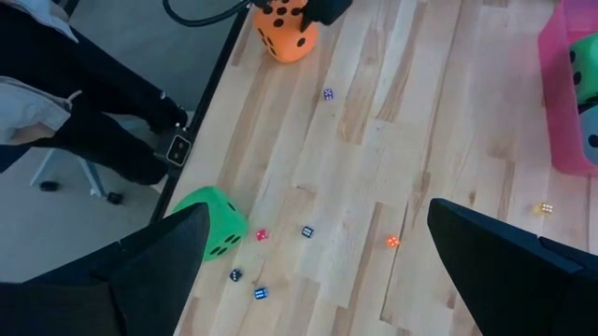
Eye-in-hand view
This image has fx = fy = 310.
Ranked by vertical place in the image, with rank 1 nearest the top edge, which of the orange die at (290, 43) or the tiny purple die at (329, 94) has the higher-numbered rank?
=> the tiny purple die
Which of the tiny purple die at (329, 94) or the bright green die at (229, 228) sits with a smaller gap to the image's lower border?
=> the bright green die
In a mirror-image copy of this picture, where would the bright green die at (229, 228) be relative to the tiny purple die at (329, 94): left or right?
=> right
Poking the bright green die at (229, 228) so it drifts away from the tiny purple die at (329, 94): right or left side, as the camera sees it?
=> right
